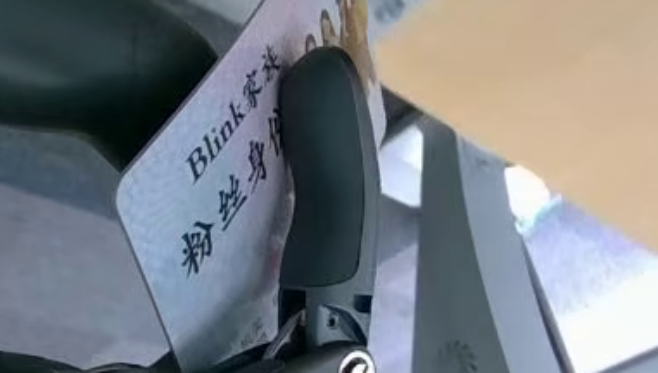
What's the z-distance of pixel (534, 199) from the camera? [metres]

About 1.921 m.

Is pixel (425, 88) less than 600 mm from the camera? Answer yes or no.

Yes.

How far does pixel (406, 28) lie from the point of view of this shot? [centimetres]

I'd say 27.3 cm.

